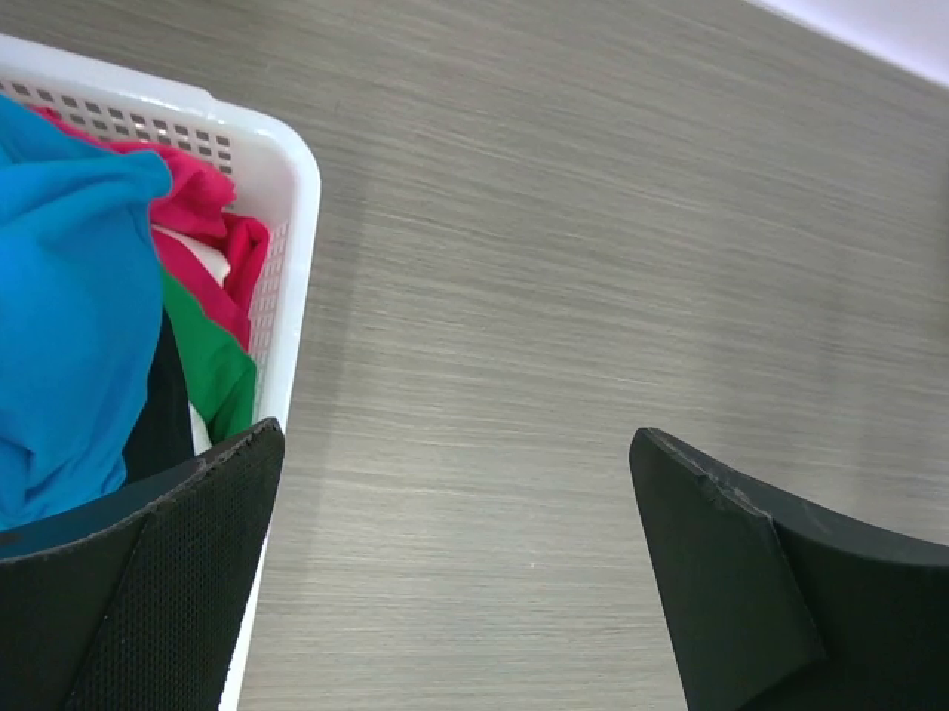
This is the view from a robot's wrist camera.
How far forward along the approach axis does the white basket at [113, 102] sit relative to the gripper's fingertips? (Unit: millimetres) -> 200 mm
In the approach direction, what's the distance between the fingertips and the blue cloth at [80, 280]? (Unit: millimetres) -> 75 mm
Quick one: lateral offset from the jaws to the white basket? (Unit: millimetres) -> 175 mm to the left
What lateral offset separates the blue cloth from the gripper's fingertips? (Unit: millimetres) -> 140 mm to the left
